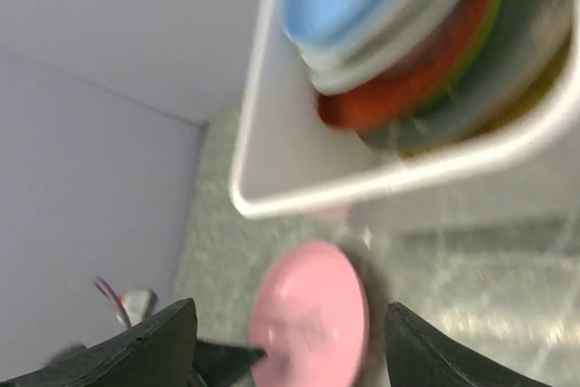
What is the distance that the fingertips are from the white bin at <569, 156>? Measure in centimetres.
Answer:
16.4
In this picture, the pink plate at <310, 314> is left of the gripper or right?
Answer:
right
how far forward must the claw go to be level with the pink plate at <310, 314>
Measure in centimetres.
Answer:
19.9
